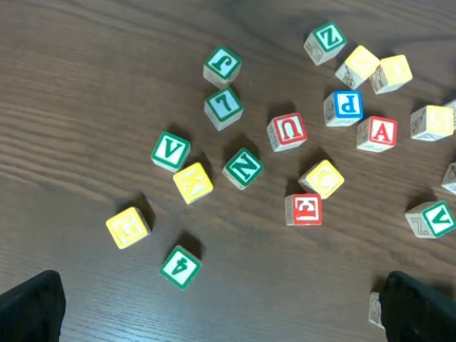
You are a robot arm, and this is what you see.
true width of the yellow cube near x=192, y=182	3.0 centimeters
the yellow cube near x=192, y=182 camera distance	33.4 centimeters
